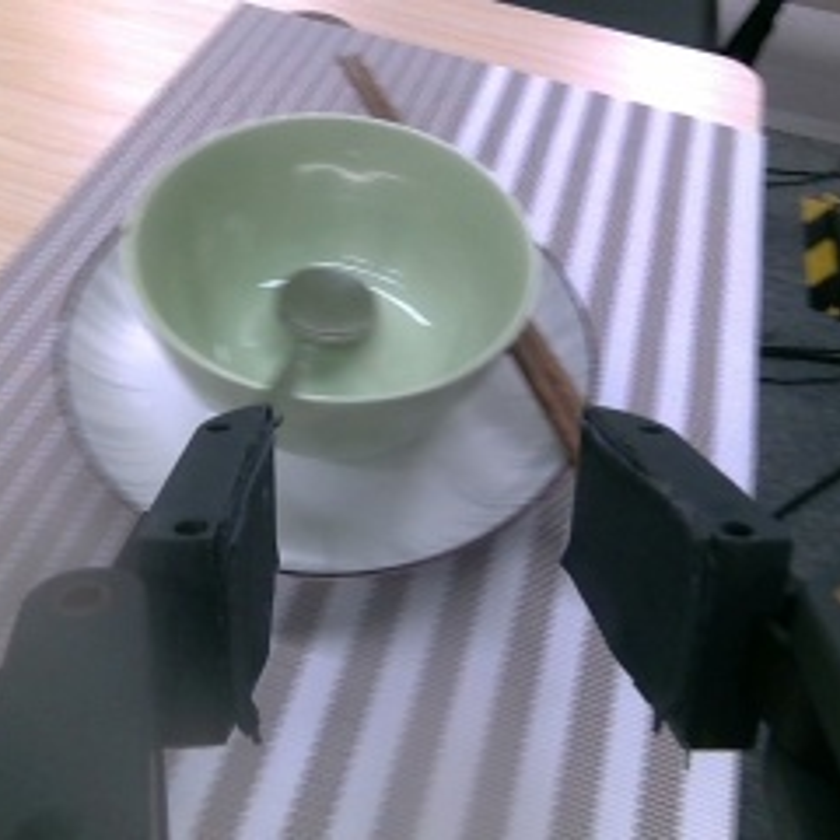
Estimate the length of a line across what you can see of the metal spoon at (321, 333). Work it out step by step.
Physical span: about 2.6 cm
Edges: (293, 331), (366, 338)
Apparent span = sqrt((366 - 293)^2 + (338 - 331)^2) = 73 px
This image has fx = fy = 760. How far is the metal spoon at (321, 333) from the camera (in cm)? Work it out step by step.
Distance from the camera = focal length * physical span / apparent span = 760 * 2.6 / 73 = 27.1 cm
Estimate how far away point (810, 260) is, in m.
1.293
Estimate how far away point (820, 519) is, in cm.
100.3
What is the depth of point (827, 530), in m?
0.995
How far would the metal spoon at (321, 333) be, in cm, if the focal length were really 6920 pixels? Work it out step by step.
Distance from the camera = focal length * physical span / apparent span = 6920 * 2.6 / 73 = 246.5 cm
